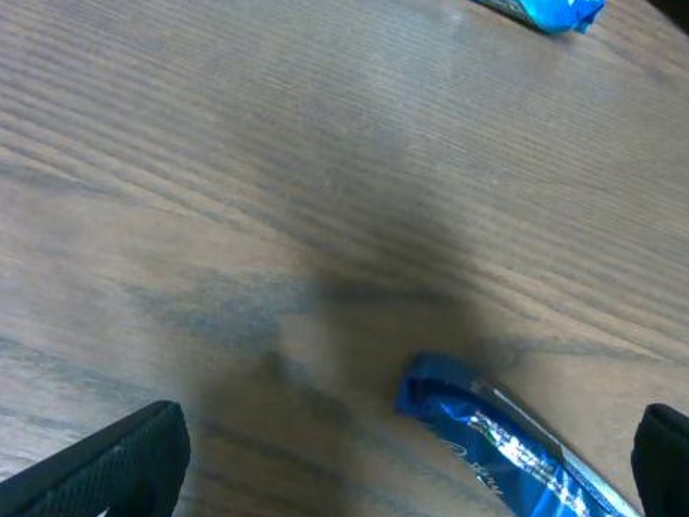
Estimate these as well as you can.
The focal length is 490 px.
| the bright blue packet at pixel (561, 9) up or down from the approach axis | up |
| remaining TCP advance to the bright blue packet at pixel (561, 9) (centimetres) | 24 |
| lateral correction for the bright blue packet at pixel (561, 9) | right |
